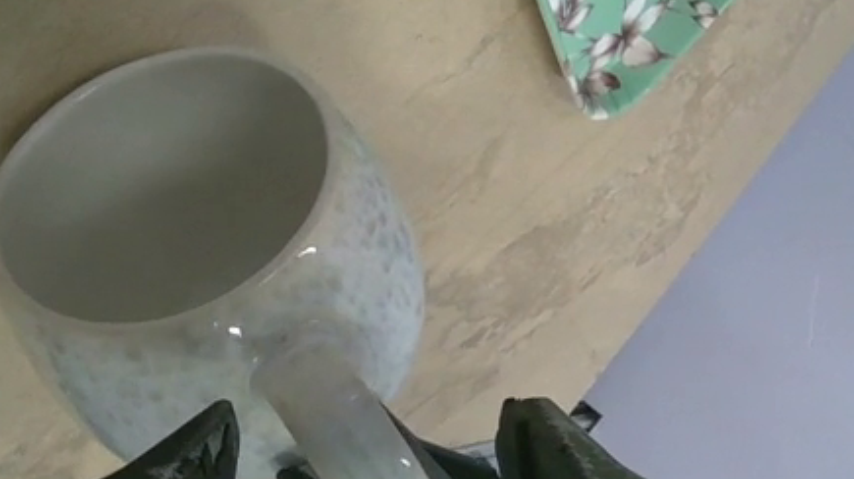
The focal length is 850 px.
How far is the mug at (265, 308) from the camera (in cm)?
18.3
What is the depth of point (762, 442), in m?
0.701
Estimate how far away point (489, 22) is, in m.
0.306
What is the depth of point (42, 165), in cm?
19.3
